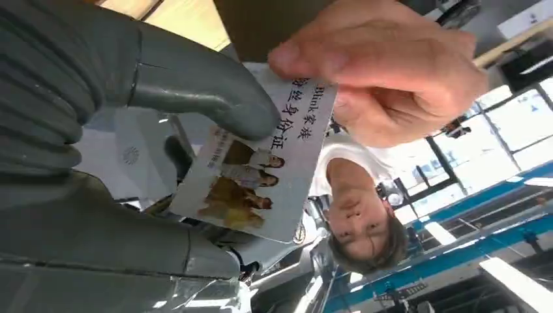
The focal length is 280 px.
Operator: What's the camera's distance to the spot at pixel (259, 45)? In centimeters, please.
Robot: 23.8cm
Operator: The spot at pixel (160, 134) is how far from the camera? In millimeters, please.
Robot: 1593mm
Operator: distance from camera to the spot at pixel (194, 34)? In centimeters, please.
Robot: 50.8cm
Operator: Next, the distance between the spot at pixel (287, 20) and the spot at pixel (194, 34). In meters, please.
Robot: 0.333m
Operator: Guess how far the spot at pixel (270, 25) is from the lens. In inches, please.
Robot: 9.5in
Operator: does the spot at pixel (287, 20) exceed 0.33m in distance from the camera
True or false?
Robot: false
